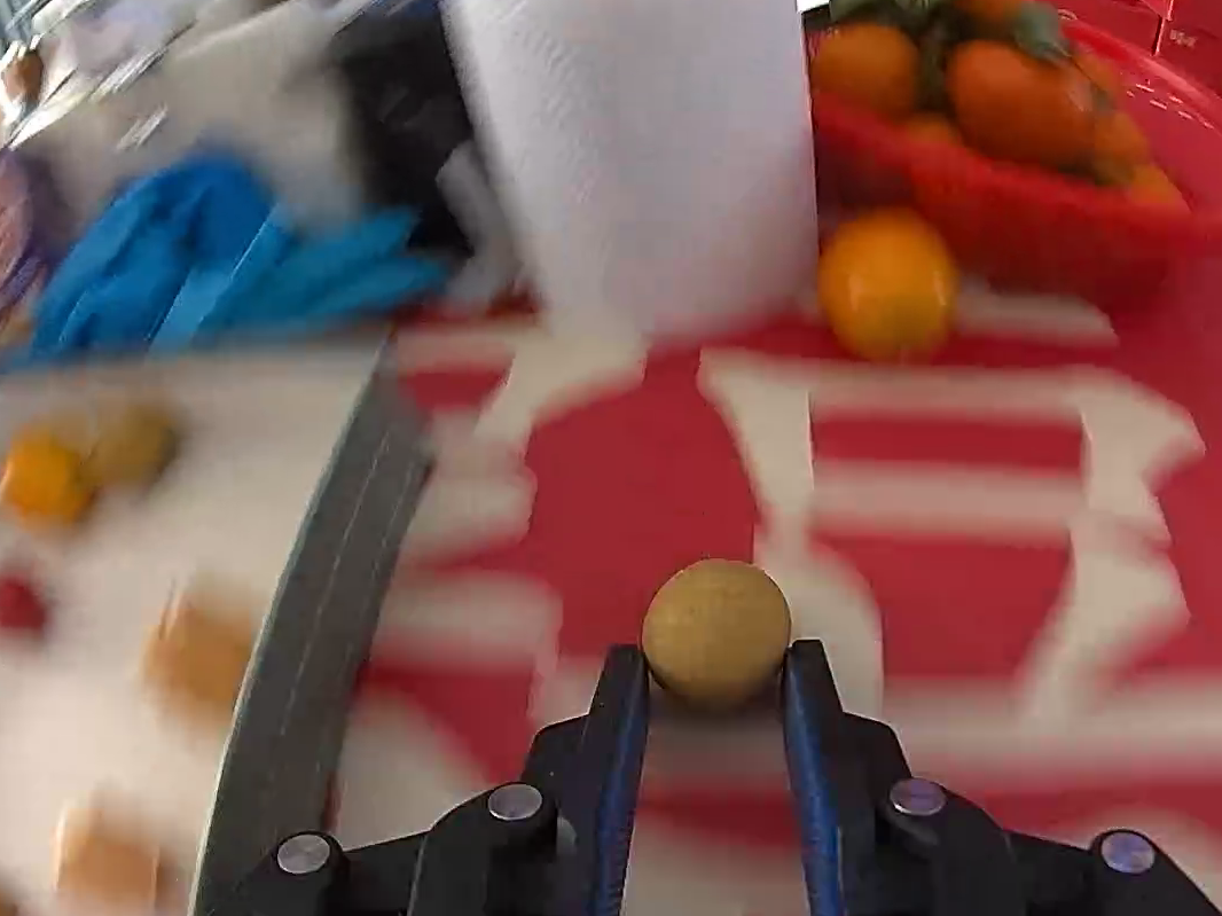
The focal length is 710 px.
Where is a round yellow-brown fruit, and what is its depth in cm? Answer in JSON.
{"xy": [717, 637], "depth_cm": 11.2}
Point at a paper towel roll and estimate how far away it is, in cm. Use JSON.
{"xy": [636, 109], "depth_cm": 13.0}
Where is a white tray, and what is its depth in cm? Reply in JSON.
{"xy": [316, 578], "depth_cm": 11.8}
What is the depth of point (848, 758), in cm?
8.8
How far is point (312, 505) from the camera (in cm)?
11.7
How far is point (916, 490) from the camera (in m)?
0.151
